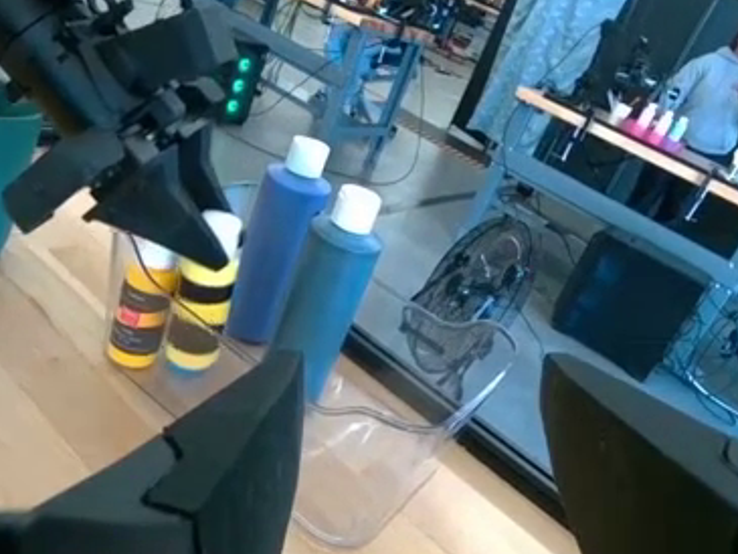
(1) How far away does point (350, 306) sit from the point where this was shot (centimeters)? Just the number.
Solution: 41.1
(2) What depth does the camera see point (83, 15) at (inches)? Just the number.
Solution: 13.4
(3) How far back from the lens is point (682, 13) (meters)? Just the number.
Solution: 3.530
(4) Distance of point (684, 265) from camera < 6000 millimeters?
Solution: yes
